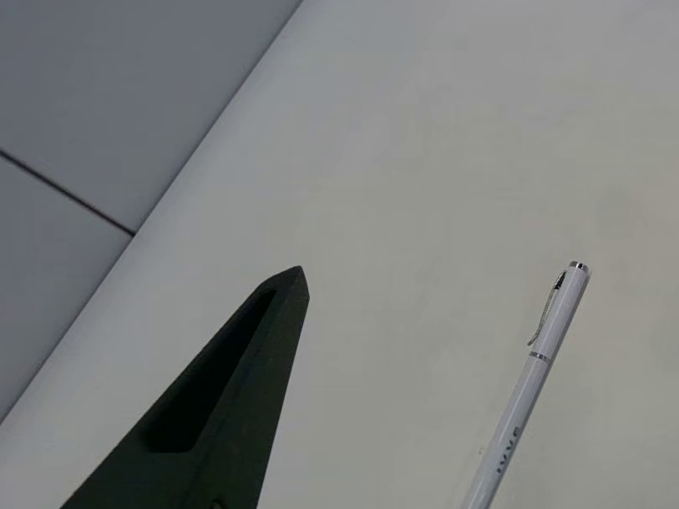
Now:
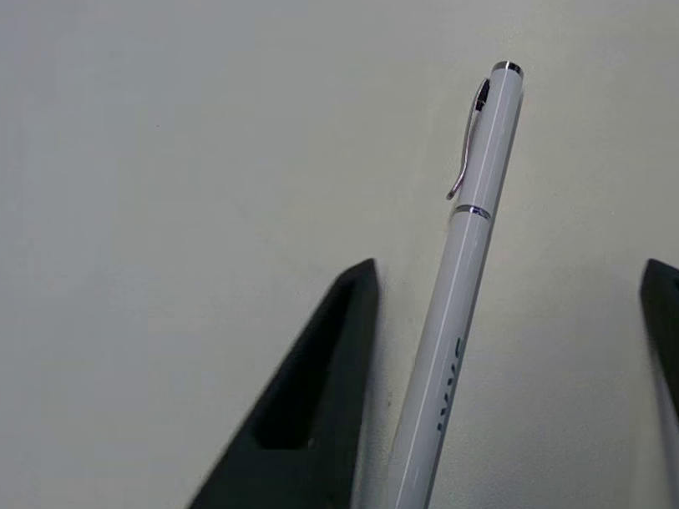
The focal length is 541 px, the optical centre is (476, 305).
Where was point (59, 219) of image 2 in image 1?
[346, 325]
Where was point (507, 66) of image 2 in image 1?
[577, 265]
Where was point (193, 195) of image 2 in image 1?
[406, 321]
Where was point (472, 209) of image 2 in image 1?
[537, 355]
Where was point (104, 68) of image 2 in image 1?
[374, 240]
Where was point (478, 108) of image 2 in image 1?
[557, 287]
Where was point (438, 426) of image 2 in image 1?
[500, 470]
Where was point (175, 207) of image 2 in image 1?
[397, 326]
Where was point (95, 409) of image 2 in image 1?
[351, 426]
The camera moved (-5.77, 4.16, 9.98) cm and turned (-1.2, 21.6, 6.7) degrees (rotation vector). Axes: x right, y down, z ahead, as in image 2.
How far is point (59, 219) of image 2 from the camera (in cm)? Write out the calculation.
In image 1: (346, 325)
Lens distortion: small
Corrected for the turn = (346, 325) rotated by (1.2, -21.6, -6.7) degrees = (100, 348)
Parallax in y = 348 − 219 = 129 px
Pixels from centre = 348 − 305 = 43 px
Depth = (focal length × move down − pixels from centre × move ahead) / parallax = (541 × 4.16 − 43 × 9.98) / 129 = (2250.56 − 429.14) / 129 = 1821.42 / 129 = 14.1 cm
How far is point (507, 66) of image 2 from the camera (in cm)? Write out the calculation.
In image 1: (577, 265)
Lens distortion: small
Corrected for the turn = (577, 265) rotated by (1.2, -21.6, -6.7) degrees = (365, 254)
Parallax in y = 254 − 66 = 188 px
Pixels from centre = 254 − 305 = -51 px
Depth = (focal length × move down − pixels from centre × move ahead) / parallax = (541 × 4.16 − (-51) × 9.98) / 188 = (2250.56 − (-508.98)) / 188 = 2759.54 / 188 = 14.7 cm
